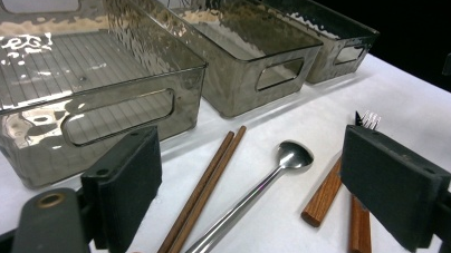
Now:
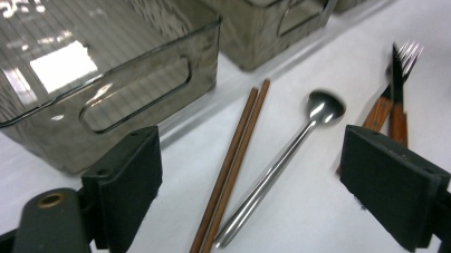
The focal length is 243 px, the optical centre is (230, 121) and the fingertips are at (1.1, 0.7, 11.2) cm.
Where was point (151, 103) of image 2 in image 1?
[131, 127]
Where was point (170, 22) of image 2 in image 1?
[163, 69]
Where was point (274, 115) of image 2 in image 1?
[246, 157]
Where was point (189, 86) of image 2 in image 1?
[170, 120]
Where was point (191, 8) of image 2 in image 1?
[183, 57]
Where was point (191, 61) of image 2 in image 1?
[175, 96]
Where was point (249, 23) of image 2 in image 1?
[231, 75]
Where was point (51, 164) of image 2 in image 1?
[17, 172]
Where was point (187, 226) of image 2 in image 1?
[144, 252]
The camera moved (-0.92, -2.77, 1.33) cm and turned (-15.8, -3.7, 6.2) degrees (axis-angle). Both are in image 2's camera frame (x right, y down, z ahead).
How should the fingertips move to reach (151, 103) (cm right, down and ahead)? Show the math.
Same point in image 1: (131, 127)
Lens distortion: small
With the camera's turn undone = (131, 127) rotated by (15.8, 3.7, -6.2) degrees = (144, 70)
Shift in y = 70 - 103 = -33 px
Pixels from centre = 70 - 121 = -51 px
Depth = (focal length · move down - pixels from centre · move ahead) / shift = (243 · (-2.77) - (-51) · 1.33) / (-33) = (-673.11 - (-67.83)) / (-33) = -605.28 / (-33) = 18.3 cm
Right of the camera = (x - centre x) · depth / focal length = (151 - 230) · 18.3 / 243 = -5.9 cm
Down from the camera = (y - centre y) · depth / focal length = (103 - 121) · 18.3 / 243 = -1.4 cm
From the fingertips = (right, down, depth) - fingertips = (-5.9, -1.4, 18.3) - (1.1, 0.7, 11.2) = (-7.0, -2.1, 7.1) cm
Between the fingers? no
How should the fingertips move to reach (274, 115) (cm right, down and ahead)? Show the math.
Same point in image 1: (246, 157)
Lens distortion: small
With the camera's turn undone = (246, 157) rotated by (15.8, 3.7, -6.2) degrees = (262, 87)
Shift in y = 87 - 115 = -28 px
Pixels from centre = 87 - 121 = -34 px
Depth = (focal length · move down - pixels from centre · move ahead) / shift = (243 · (-2.77) - (-34) · 1.33) / (-28) = (-673.11 - (-45.22)) / (-28) = -627.89 / (-28) = 22.4 cm
Right of the camera = (x - centre x) · depth / focal length = (274 - 230) · 22.4 / 243 = 4.1 cm
Down from the camera = (y - centre y) · depth / focal length = (115 - 121) · 22.4 / 243 = -0.6 cm
From the fingertips = (right, down, depth) - fingertips = (4.1, -0.6, 22.4) - (1.1, 0.7, 11.2) = (3.0, -1.3, 11.2) cm
Between the fingers? no
